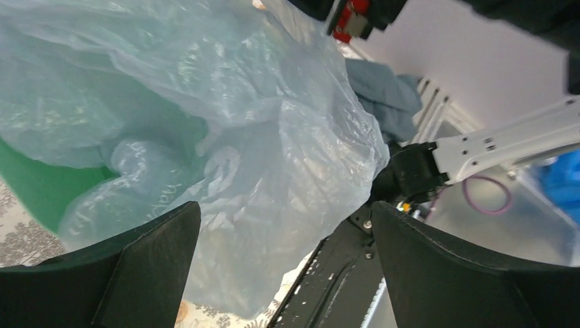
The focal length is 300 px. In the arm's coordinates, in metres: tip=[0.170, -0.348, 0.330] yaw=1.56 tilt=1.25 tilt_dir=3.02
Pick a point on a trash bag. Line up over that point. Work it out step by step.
Trash bag: at (188, 92)
Spot straight below the gripper: (287, 204)
Error right in the picture ≈ -0.054 m
Error up in the picture ≈ 0.046 m
Picture right, in the arm's axes = (cos(yaw), sin(yaw)) = (cos(1.56), sin(1.56)) = (0.011, 1.000)
Picture up, in the arm's axes = (-sin(yaw), cos(yaw)) = (-1.000, 0.011)
Move = error right * picture right + error up * picture up = -0.054 * (0.011, 1.000) + 0.046 * (-1.000, 0.011) = (-0.047, -0.053) m
Target = tip + move = (0.170, -0.348) + (-0.047, -0.053) = (0.123, -0.401) m
Distance to move = sqrt((-0.047)^2 + (-0.053)^2) = 0.071 m
Already lined up (within 0.02 m)? 0.071 >= 0.02, so no
